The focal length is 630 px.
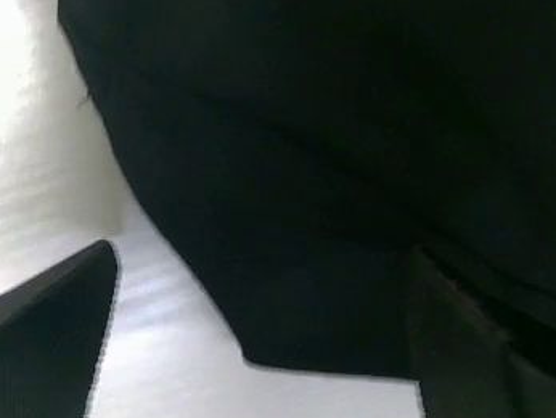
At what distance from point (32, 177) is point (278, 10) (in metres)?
0.071

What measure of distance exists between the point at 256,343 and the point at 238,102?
0.224ft

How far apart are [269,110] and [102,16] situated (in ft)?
0.138

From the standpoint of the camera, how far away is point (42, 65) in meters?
0.142

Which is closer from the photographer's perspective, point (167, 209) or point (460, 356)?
point (460, 356)

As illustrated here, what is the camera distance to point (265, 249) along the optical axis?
161 mm

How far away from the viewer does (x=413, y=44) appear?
143 mm

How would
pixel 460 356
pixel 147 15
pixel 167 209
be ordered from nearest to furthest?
pixel 460 356
pixel 147 15
pixel 167 209

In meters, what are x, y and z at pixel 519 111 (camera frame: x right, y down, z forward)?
(0.058, -0.023, 0.150)

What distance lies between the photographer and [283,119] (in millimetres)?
146

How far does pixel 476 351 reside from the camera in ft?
0.313

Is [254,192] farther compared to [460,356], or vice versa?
[254,192]

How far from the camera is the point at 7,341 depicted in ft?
0.310

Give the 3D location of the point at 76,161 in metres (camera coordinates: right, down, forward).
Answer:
(-0.049, -0.011, 0.152)

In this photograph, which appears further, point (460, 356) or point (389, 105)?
point (389, 105)

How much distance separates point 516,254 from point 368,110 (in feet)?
0.185

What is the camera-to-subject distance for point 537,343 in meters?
0.089

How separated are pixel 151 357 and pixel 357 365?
0.058 metres

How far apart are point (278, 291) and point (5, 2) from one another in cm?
9.5

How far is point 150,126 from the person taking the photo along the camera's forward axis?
0.485 ft

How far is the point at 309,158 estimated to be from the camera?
15.1cm

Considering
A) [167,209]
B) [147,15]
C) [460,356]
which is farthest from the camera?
[167,209]

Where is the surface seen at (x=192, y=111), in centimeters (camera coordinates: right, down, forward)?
(-2.0, -2.3, 14.6)
